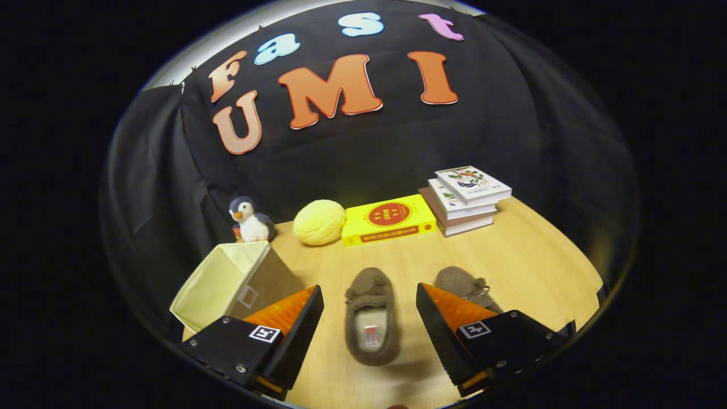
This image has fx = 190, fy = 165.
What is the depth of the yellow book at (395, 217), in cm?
52.6
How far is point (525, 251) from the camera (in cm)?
30.2
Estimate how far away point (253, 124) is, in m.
0.580
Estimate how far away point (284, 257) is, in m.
0.491
